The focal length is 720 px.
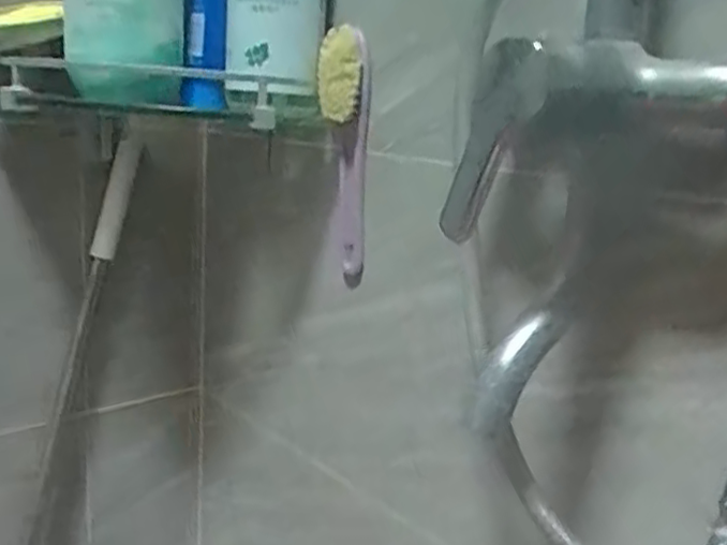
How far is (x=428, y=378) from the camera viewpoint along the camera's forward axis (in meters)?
0.56

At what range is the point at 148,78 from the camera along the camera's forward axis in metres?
0.58

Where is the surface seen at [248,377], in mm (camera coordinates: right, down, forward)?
(-125, 113, 777)

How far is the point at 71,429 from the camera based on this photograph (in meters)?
0.77

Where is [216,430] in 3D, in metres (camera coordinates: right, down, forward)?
(-0.176, 0.189, 0.859)

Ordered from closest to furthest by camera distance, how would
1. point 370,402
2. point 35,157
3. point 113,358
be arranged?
point 370,402
point 35,157
point 113,358

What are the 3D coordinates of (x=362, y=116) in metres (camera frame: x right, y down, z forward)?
(0.000, -0.134, 0.616)

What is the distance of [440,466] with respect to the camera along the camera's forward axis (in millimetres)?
581

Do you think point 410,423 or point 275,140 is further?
point 275,140

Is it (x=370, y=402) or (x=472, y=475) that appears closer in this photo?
(x=472, y=475)

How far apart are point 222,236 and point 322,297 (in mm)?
227

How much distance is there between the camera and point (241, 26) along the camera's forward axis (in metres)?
0.59

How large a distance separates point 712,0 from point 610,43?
64 millimetres

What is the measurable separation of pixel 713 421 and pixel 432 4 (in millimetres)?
365

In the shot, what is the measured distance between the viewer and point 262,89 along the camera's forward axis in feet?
1.97

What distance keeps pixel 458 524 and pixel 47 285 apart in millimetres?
442

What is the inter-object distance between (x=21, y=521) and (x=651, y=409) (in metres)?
0.64

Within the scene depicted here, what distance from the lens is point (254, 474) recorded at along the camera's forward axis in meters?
0.79

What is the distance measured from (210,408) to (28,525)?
22.5 cm

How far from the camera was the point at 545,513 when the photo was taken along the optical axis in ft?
1.36

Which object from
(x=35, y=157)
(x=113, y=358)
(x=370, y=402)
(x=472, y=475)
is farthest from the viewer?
(x=113, y=358)

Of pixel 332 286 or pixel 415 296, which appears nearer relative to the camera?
pixel 415 296

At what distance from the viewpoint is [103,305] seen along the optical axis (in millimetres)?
795
